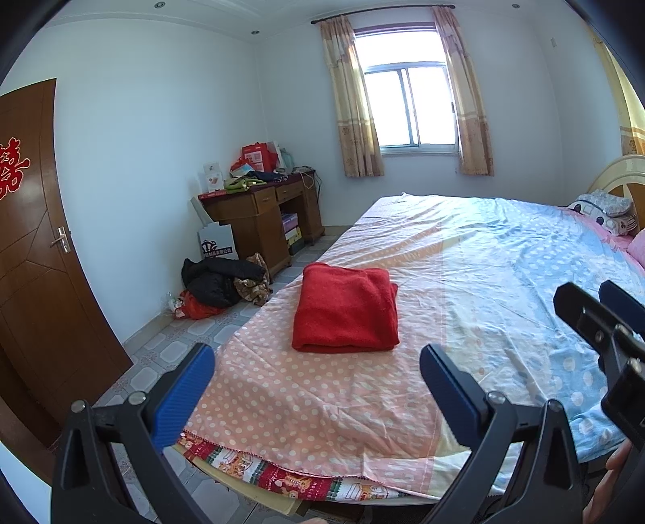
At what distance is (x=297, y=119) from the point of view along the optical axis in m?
2.283

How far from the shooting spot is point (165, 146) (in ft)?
4.739

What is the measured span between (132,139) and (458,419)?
1998 millimetres

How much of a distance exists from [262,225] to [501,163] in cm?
222.6

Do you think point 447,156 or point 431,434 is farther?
point 447,156

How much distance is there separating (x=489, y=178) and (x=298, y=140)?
1.994 m

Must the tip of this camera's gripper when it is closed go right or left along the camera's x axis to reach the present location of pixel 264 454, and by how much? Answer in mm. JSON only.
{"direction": "left", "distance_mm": 70}

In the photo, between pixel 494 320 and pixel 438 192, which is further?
pixel 438 192

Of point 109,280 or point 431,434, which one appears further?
point 109,280

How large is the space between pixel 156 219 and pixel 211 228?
467 mm

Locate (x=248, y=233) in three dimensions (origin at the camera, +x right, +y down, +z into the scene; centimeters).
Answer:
(-50.2, -31.1, 180.7)

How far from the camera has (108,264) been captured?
46.41 inches

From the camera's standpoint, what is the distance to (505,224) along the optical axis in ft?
2.691

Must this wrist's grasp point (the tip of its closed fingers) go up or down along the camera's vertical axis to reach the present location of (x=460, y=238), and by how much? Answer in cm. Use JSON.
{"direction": "up", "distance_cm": 15.7}

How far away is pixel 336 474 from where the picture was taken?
228 millimetres

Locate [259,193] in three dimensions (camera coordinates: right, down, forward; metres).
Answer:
(-0.406, -0.591, 1.714)

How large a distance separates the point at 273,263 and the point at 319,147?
4.454 feet

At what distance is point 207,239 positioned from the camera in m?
1.857

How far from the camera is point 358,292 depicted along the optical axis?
1.524ft

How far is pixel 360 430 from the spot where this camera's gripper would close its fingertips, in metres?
0.232

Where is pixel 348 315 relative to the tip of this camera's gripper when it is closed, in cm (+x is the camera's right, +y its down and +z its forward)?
(5.7, 3.5, 28.8)

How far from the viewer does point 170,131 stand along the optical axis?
1.447m

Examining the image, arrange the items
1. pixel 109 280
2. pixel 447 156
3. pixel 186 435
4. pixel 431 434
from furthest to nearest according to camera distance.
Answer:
pixel 447 156, pixel 109 280, pixel 186 435, pixel 431 434

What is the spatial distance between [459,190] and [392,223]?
1571 millimetres

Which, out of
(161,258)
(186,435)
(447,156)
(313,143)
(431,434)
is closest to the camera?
(431,434)

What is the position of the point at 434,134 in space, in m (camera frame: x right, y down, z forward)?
(1.151, -1.350, 1.903)

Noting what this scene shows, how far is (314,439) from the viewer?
0.284m
